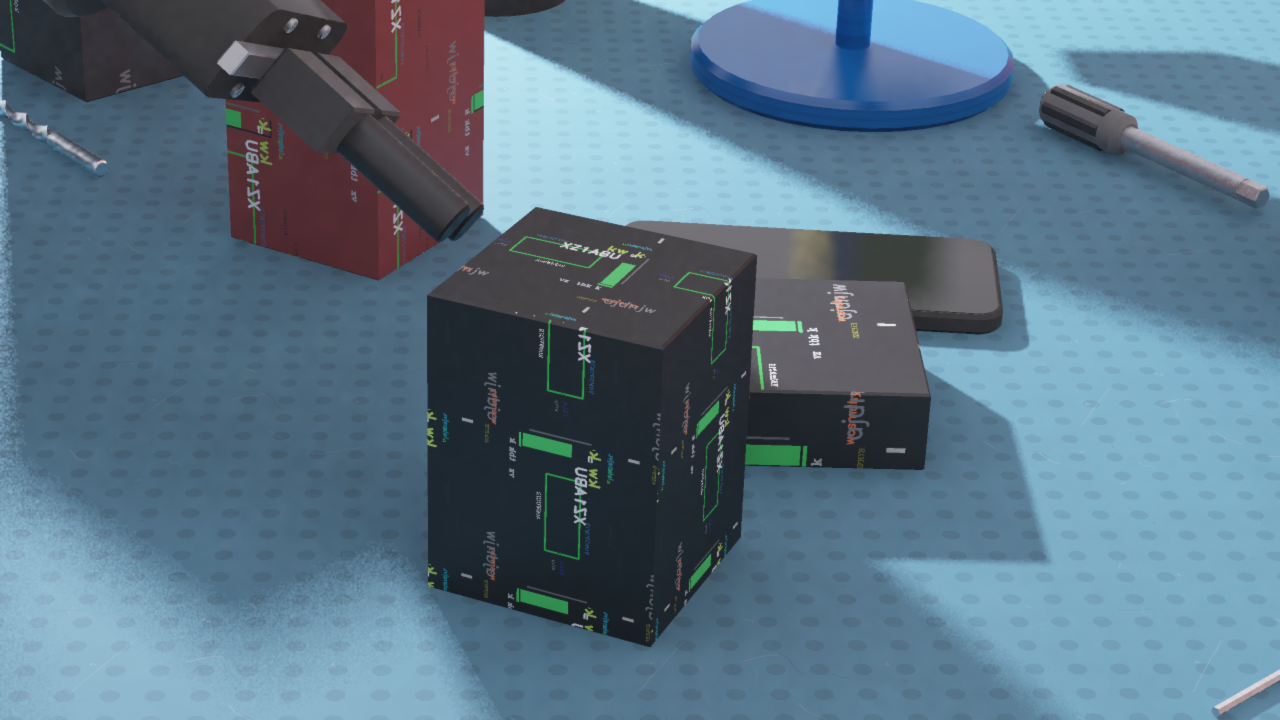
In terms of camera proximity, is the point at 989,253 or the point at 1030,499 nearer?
the point at 1030,499

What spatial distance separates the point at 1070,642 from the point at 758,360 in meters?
0.153

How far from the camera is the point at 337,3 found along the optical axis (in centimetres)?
94.8

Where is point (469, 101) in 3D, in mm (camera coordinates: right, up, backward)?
(-65, 98, -1013)

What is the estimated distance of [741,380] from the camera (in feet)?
2.623

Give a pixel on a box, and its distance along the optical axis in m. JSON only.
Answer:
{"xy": [588, 421], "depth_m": 0.752}

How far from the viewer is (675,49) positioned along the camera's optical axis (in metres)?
1.217

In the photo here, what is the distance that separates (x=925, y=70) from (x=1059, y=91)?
63 mm

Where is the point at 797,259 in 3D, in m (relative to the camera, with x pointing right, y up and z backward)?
(0.059, 0.038, -0.999)

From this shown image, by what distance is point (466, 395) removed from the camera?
2.512ft

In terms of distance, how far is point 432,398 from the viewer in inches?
30.36

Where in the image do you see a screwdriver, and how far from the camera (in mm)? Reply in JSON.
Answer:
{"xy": [1125, 136], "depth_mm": 1109}

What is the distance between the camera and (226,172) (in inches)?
42.31

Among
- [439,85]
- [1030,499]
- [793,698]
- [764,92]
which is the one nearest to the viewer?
[793,698]

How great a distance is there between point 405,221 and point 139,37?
21.3cm

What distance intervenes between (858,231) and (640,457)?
31.6 cm

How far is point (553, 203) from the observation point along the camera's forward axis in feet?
3.471

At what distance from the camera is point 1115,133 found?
111.0 centimetres

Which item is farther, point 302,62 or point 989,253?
point 989,253
